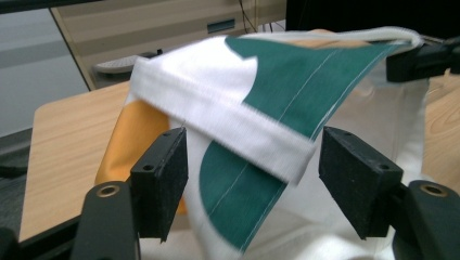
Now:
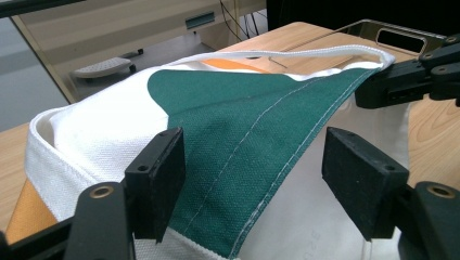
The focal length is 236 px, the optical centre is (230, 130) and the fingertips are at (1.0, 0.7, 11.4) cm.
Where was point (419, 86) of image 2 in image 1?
[442, 63]
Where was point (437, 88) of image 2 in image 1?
[456, 64]
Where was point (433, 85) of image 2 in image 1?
[453, 62]
